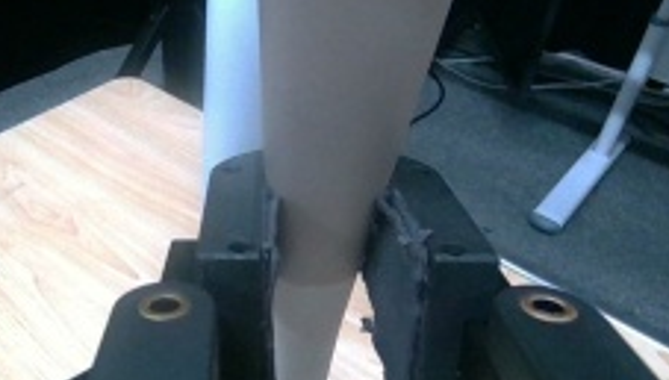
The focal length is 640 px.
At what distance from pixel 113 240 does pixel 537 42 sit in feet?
4.913

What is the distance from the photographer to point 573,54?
7.004 feet

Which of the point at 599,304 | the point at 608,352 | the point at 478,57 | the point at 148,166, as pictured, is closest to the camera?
the point at 608,352

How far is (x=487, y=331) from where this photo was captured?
0.076m

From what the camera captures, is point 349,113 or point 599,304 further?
point 599,304

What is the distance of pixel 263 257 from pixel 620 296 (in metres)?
1.470

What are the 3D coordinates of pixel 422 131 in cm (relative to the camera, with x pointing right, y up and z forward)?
(23.6, 16.3, 180.8)

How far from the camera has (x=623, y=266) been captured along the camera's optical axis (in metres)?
1.474

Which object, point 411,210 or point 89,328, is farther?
point 89,328

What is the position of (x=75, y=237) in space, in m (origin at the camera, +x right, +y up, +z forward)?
(-0.203, -0.037, 0.482)

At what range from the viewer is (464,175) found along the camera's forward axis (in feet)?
5.478

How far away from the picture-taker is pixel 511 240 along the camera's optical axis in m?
1.500

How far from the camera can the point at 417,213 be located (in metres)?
0.085

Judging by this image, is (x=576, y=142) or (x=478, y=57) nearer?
(x=576, y=142)

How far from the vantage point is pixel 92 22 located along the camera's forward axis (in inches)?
60.66

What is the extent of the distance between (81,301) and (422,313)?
0.411 metres

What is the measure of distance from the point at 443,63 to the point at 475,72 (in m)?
0.105

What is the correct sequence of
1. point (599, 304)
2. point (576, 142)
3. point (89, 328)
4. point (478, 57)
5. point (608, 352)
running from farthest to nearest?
point (478, 57) → point (576, 142) → point (599, 304) → point (89, 328) → point (608, 352)

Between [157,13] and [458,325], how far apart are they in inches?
61.98

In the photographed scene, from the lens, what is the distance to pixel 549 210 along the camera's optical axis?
5.018ft

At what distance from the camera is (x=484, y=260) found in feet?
0.249

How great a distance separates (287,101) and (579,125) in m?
1.968

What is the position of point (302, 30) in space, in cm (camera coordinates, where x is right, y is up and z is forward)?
(-0.4, 1.8, 7.1)
